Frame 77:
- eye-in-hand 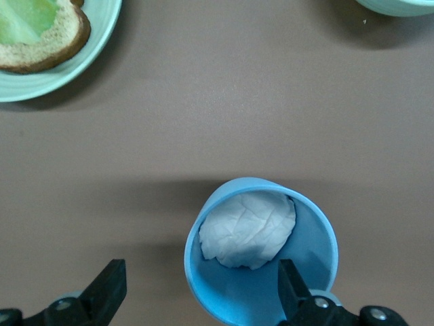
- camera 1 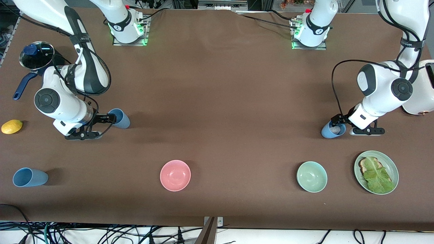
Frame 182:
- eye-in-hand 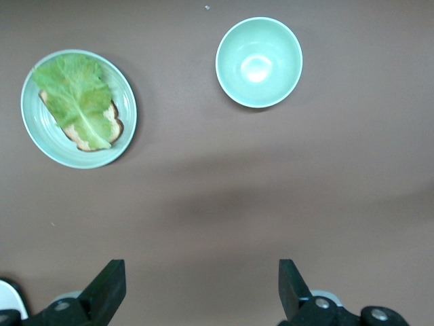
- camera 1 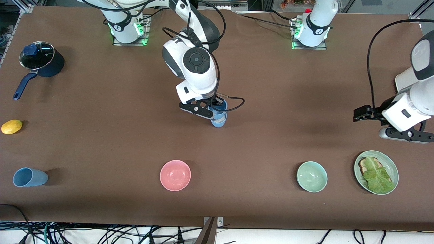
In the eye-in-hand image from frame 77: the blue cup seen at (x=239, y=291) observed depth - 17.2 centimeters
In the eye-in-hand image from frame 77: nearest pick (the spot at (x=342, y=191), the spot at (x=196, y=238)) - the spot at (x=196, y=238)
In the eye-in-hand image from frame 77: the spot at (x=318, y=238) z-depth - 15.9 centimeters
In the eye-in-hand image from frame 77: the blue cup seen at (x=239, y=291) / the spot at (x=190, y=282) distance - 4.7 centimeters
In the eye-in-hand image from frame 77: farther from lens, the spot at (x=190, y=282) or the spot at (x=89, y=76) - the spot at (x=89, y=76)
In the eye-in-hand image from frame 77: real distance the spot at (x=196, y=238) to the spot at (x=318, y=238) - 7.6 centimeters
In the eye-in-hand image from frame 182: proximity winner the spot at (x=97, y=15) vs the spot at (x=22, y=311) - the spot at (x=97, y=15)
